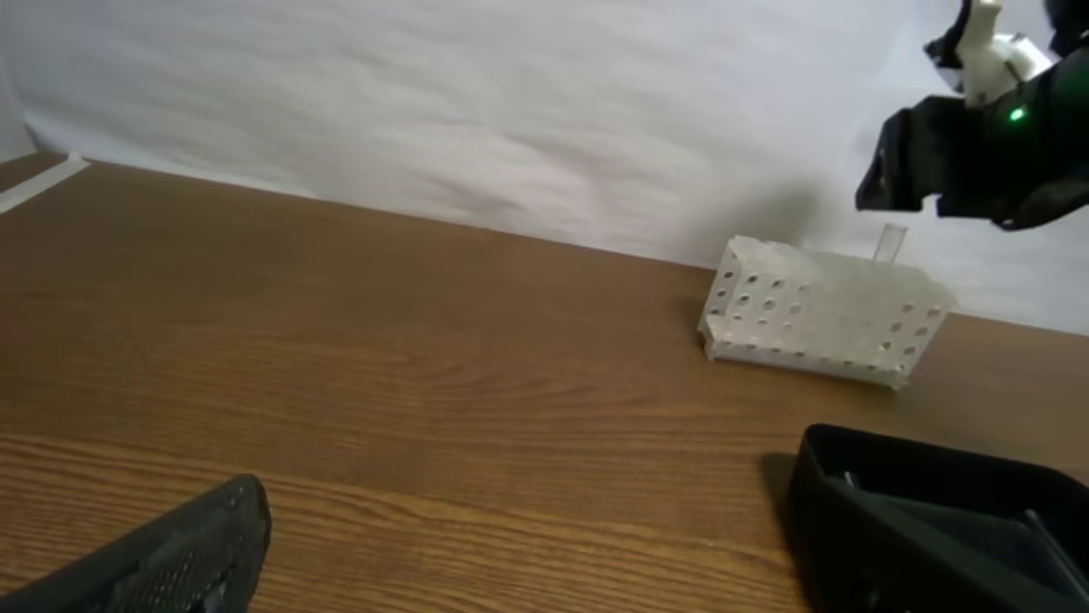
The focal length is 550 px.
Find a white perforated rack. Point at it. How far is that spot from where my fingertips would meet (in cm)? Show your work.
Where the fingertips would meet: at (534, 512), depth: about 9.6 cm
White perforated rack: at (829, 314), depth: about 46.0 cm
Ahead = object depth - fingertip depth = 46.0 - 9.6 = 36.4 cm
Right of the fingertips: about 24.8 cm
Down from the fingertips: about -3.1 cm
Straight-line distance = sqrt(ahead^2 + right^2 + down^2) = sqrt(36.4^2 + 24.8^2 + (-3.1)^2) = 44.2 cm
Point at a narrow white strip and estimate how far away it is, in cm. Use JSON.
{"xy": [74, 164], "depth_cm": 61.7}
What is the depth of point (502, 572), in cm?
27.6
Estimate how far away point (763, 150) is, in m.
0.581
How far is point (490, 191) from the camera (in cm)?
62.1
